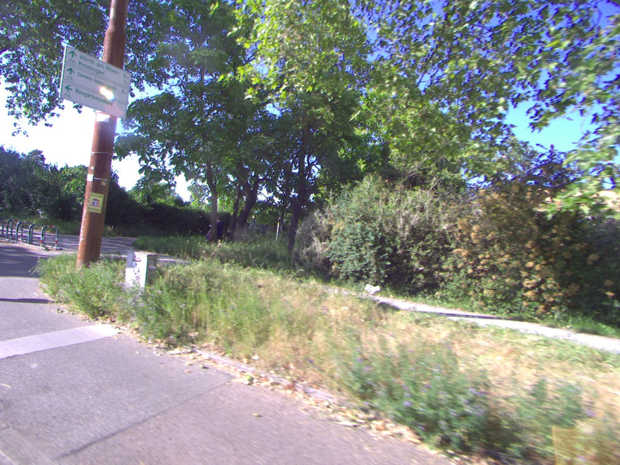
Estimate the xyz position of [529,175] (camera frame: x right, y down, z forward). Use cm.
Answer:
(487, -122, 884)

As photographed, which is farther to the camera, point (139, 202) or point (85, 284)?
point (139, 202)

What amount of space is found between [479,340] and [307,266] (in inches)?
216

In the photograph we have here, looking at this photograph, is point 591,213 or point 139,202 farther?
point 139,202

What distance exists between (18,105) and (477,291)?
2129cm

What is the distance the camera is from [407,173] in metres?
10.7

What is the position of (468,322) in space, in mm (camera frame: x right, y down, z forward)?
(2649, 1463, 6541)

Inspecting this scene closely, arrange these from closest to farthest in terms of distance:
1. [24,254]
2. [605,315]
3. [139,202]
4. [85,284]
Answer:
[85,284] → [605,315] → [24,254] → [139,202]

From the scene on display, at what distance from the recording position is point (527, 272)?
27.5 ft

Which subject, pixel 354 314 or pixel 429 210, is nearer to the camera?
pixel 354 314

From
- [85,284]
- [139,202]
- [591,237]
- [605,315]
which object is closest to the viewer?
[85,284]

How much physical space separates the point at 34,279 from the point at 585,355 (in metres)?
8.79

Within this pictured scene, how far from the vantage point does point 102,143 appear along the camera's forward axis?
6.00 meters

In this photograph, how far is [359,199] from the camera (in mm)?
10052

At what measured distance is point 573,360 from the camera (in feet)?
16.2

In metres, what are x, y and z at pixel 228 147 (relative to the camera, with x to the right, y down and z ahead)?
(-2.61, -2.63, 12.21)

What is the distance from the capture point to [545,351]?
5.16 metres

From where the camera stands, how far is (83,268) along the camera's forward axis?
562 centimetres

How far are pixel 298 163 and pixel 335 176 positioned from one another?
3.70m

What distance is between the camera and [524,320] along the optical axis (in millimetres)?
7610

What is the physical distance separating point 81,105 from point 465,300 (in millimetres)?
8247

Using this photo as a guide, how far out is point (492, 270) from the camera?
8.86m

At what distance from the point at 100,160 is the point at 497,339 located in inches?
260
